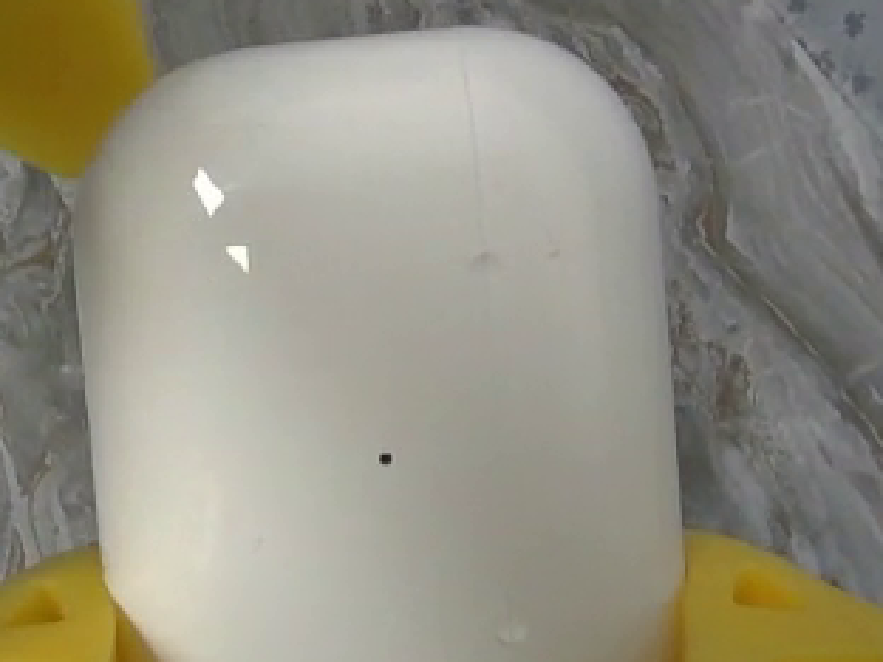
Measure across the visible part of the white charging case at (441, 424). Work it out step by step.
True size ≈ 4.2 cm
Edge pixels: (93, 452), (671, 406)
Size in pixels = √((671 - 93)² + (452 - 406)²) = 580 px
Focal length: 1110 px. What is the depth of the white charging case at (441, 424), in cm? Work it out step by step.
Depth = focal length · true size / size in pixels = 1110 · 4.2 / 580 = 8.0 cm
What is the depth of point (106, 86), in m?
0.132
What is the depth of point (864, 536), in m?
0.427
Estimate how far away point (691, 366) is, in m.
0.441
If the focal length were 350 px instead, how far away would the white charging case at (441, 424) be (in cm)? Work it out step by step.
Depth = focal length · true size / size in pixels = 350 · 4.2 / 580 = 2.5 cm
